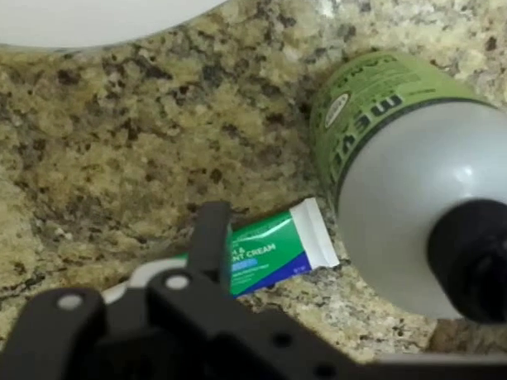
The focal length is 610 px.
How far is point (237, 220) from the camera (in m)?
0.297
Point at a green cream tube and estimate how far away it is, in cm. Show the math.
Location: (280, 246)
Endpoints: (266, 219), (285, 278)
Size in the image = sqrt((285 - 266)^2 + (278 - 219)^2) = 62 px
True size ≈ 3.2 cm
Depth = focal length * true size / size in the image = 610 * 3.2 / 62 = 31.5 cm
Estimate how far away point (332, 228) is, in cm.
30.1
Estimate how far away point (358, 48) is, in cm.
27.4
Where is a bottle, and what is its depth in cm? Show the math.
Location: (431, 159)
Endpoints: (372, 286), (493, 107)
Size in the image = sqrt((493 - 372)^2 + (286 - 107)^2) = 216 px
True size ≈ 6.3 cm
Depth = focal length * true size / size in the image = 610 * 6.3 / 216 = 17.8 cm
